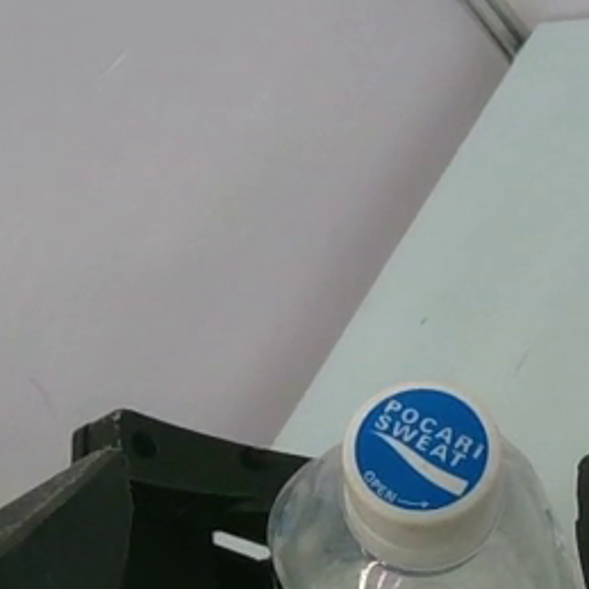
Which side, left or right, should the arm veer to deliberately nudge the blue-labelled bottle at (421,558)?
right
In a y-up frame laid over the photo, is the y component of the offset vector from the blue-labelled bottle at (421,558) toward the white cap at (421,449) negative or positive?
positive
